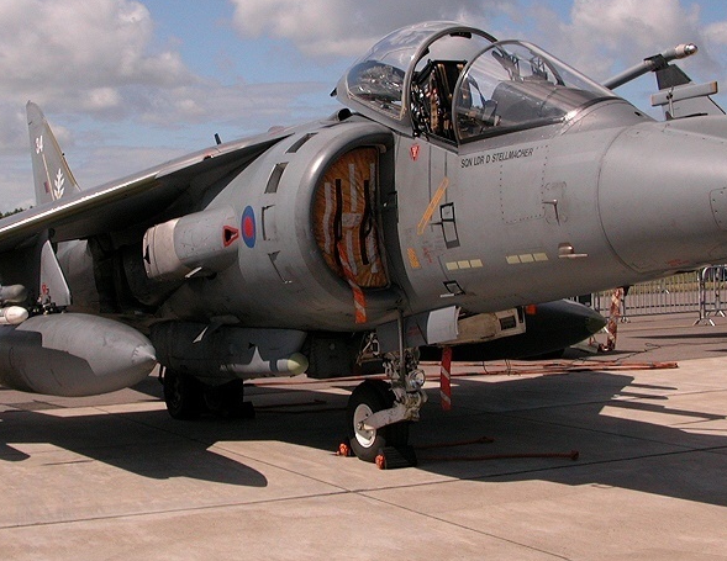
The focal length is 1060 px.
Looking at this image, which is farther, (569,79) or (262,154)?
(262,154)

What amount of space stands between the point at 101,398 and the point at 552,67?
832 centimetres

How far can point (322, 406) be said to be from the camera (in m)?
12.3

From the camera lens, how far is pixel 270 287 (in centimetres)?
812

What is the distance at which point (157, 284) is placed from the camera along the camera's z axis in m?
9.58

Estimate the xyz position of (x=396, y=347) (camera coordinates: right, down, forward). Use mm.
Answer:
(252, 511, 8218)

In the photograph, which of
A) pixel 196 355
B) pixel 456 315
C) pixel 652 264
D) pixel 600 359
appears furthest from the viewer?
pixel 600 359

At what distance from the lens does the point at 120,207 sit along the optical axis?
31.2ft

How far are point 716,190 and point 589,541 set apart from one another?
6.91 ft

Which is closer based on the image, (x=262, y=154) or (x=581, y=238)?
(x=581, y=238)

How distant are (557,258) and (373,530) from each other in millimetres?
2012

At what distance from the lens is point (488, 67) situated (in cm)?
725

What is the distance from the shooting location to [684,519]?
6728 millimetres

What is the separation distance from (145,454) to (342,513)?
2.89 meters

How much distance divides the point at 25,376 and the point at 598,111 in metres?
5.27

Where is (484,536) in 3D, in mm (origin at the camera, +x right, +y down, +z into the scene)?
(700, 1496, 6308)

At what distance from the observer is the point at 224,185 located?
884 cm

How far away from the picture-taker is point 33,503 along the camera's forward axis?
24.0 ft

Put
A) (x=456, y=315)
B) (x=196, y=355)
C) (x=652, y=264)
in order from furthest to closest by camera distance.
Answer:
(x=196, y=355)
(x=456, y=315)
(x=652, y=264)

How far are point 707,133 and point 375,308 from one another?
2839 millimetres

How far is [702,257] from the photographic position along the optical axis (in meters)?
6.04

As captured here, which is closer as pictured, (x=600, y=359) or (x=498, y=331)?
(x=498, y=331)

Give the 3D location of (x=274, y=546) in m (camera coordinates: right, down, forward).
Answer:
(-0.51, 1.53, 6.13)
